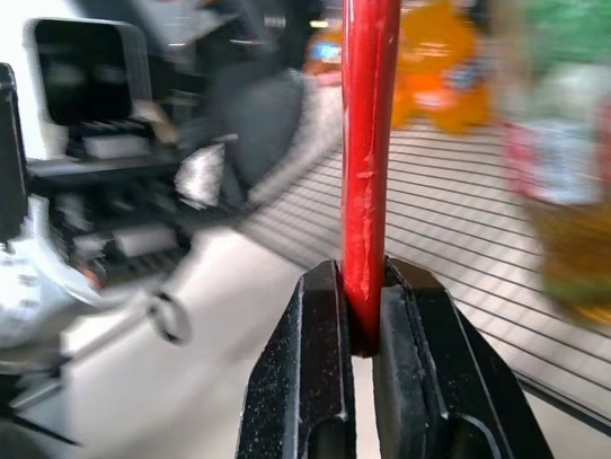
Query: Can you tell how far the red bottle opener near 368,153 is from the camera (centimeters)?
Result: Somewhere near 6.9 centimeters.
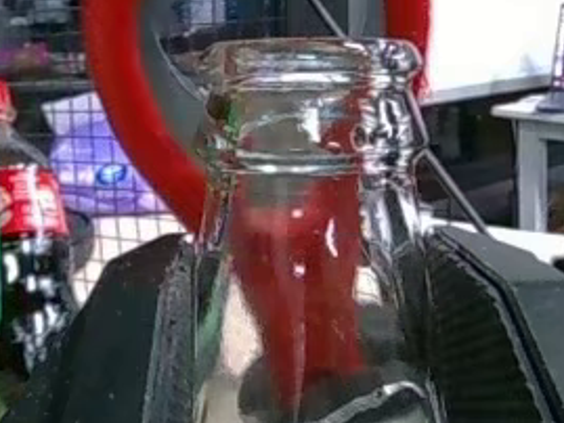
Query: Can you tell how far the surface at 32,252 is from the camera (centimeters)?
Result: Somewhere near 37.7 centimeters.
